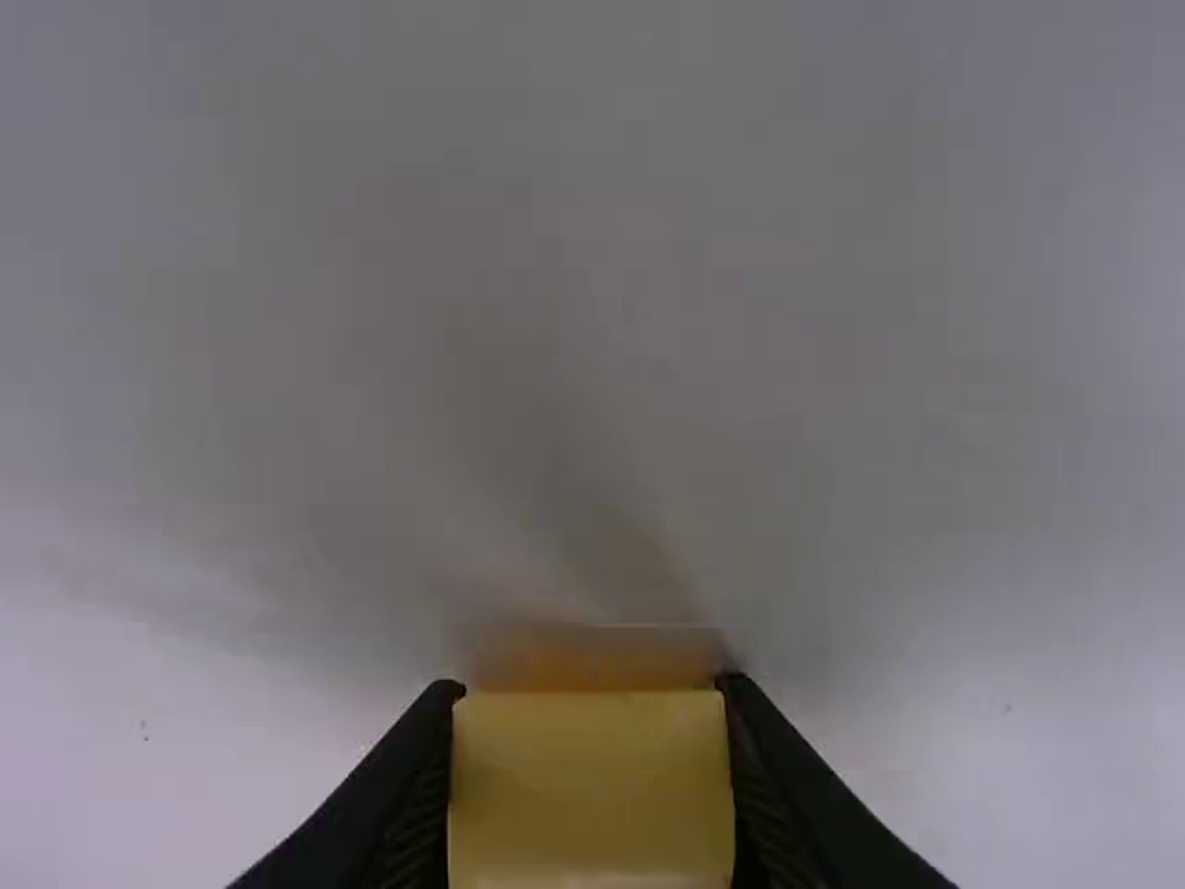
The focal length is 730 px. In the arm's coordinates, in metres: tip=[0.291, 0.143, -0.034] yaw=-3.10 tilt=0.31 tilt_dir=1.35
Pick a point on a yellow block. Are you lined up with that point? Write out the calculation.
Yellow block: at (593, 799)
Going straight down, the gripper lands at: (603, 675)
Gap right in the image ≈ 0.000 m
Gap up in the image ≈ 0.008 m, after correcting for the viewing angle (in raw pixels, the point is below the landing spot)
Image right, in the arm's axes = (cos(yaw), sin(yaw)) = (cos(-3.10), sin(-3.10)) = (-0.999, -0.042)
Image up, in the arm's axes = (-sin(yaw), cos(yaw)) = (0.042, -0.999)
Move = gap right * image right + gap up * image up = 0.000 * (-0.999, -0.042) + 0.008 * (0.042, -0.999) = (0.000, -0.008) m
Target = tip + move = (0.291, 0.143) + (0.000, -0.008) = (0.291, 0.135) m
Length of the move = sqrt(0.000^2 + (-0.008)^2) = 0.008 m
Lined up (within 0.02 m)? 0.008 < 0.02, so yes
